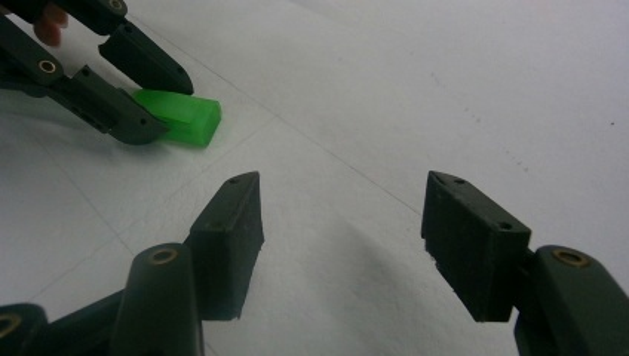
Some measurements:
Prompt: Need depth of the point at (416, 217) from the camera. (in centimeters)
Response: Along the camera's viewing axis, the point at (416, 217) is 14.1 centimeters out.

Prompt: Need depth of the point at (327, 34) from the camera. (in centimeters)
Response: Along the camera's viewing axis, the point at (327, 34) is 21.4 centimeters out.

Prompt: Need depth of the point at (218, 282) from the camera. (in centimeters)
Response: Along the camera's viewing axis, the point at (218, 282) is 7.2 centimeters out.

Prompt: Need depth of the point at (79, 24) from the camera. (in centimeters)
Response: Along the camera's viewing axis, the point at (79, 24) is 21.4 centimeters out.

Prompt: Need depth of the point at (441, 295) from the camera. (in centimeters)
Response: Along the camera's viewing axis, the point at (441, 295) is 12.3 centimeters out.

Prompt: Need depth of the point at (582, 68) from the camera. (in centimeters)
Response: Along the camera's viewing axis, the point at (582, 68) is 20.1 centimeters out.

